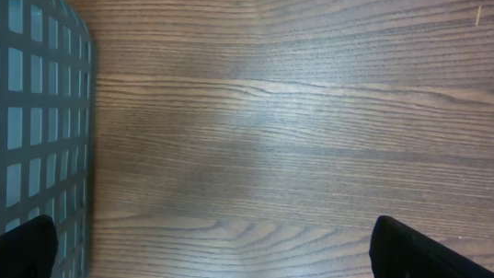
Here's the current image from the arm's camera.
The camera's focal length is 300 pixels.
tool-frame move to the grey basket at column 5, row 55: Left by 0.132 m, then up by 0.029 m, then forward by 0.123 m
